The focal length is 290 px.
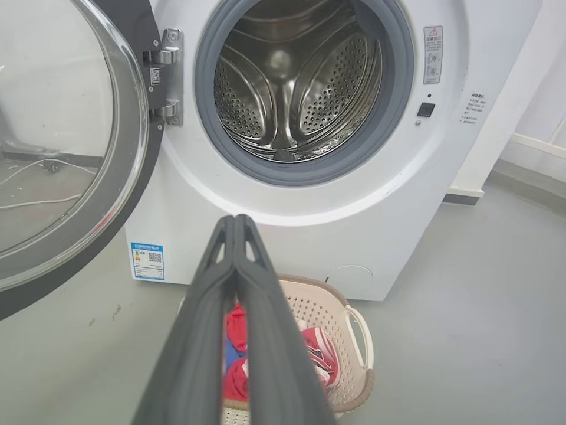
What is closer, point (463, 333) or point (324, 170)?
point (324, 170)

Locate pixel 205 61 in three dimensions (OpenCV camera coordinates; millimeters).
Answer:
(-118, -230, 421)

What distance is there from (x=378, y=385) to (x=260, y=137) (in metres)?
0.686

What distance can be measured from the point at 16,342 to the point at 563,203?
7.134 ft

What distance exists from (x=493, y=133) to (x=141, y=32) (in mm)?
1287

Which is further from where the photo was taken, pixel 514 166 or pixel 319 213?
pixel 514 166

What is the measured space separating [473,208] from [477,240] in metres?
0.275

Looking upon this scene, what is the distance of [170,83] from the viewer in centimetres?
42.0

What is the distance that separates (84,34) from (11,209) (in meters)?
0.198

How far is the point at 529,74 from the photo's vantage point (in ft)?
3.431

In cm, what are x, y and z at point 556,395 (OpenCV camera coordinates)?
(58.6, 39.2, 65.0)

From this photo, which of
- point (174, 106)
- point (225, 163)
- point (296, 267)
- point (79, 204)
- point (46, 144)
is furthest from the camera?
point (296, 267)

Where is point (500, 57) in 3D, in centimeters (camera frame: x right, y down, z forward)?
(31.9, -22.7, 43.8)

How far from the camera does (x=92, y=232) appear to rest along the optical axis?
0.296 m

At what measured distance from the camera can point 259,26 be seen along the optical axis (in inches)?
27.79

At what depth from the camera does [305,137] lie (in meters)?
0.873

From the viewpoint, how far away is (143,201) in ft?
1.715

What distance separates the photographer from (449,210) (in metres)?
1.277

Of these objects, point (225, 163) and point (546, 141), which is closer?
point (225, 163)

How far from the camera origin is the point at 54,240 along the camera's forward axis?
0.299 meters

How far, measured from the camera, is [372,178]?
55.9 centimetres

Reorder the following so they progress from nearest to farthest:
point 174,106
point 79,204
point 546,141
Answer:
point 79,204
point 174,106
point 546,141

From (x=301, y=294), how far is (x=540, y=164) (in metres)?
1.676
